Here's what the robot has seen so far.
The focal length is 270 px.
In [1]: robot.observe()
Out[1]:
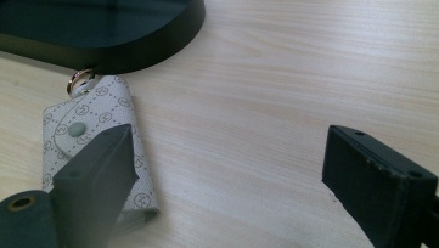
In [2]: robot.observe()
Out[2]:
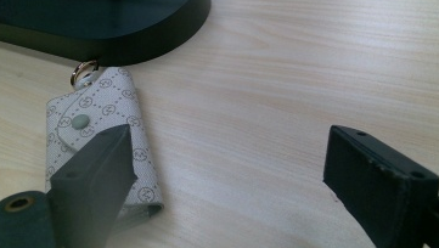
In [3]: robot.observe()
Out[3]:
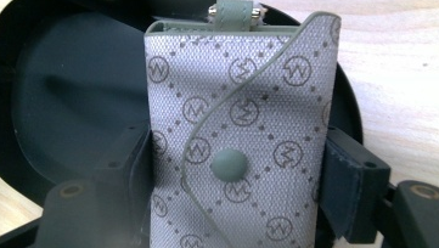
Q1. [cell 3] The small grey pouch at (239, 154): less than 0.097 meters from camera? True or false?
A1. true

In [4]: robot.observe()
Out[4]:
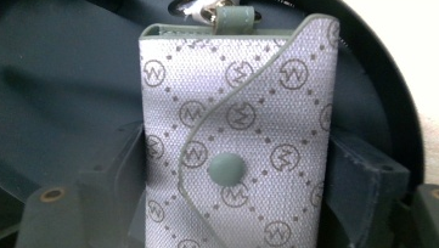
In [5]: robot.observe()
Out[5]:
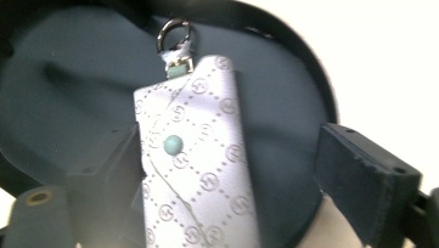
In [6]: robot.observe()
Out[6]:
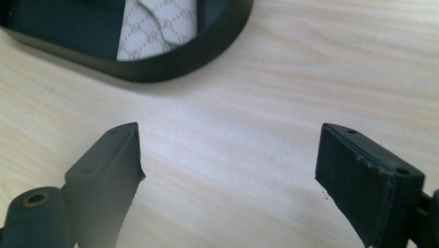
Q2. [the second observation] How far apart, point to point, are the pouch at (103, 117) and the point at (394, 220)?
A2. Around 0.146 meters.

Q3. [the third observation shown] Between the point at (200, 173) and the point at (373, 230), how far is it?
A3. That's roughly 0.049 meters.

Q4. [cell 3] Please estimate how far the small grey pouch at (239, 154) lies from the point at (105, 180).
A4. Just about 0.036 meters.

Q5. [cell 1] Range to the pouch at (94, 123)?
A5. Roughly 0.158 meters.

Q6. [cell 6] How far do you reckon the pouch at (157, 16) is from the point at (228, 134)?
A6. It's about 0.114 meters.

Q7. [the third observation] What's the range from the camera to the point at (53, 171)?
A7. The depth is 0.217 meters.

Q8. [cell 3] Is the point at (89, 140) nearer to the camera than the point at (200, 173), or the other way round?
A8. The point at (200, 173) is closer to the camera.

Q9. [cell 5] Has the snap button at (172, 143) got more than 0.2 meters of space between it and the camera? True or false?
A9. false

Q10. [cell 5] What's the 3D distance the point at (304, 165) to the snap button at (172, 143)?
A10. ~0.069 meters

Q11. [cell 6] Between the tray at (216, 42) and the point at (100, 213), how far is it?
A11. My estimate is 0.142 meters.

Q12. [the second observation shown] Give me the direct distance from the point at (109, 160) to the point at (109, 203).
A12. roughly 0.012 meters

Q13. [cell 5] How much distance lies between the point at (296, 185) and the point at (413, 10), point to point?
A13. Approximately 0.106 meters.

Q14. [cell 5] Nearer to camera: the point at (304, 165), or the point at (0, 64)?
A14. The point at (304, 165) is nearer.

